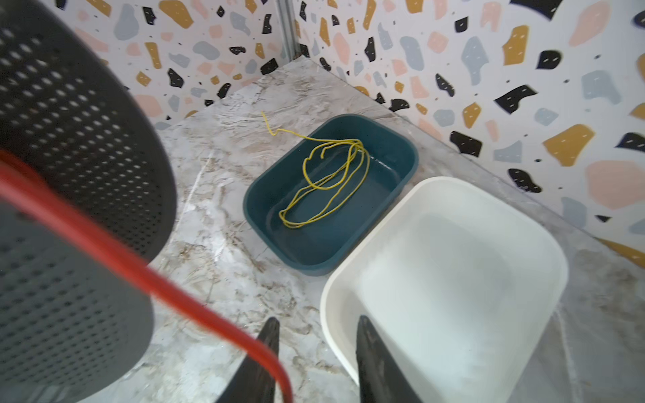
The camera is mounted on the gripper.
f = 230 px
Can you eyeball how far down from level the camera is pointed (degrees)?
56°
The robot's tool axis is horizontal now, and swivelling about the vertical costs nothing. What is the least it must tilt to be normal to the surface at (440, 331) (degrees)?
90°
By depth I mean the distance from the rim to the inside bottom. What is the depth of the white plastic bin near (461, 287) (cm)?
6.5 centimetres
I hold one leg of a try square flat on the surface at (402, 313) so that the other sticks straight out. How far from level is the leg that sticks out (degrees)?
90°
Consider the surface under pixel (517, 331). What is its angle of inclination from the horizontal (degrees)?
86°
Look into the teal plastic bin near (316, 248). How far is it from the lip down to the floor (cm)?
6.3 centimetres
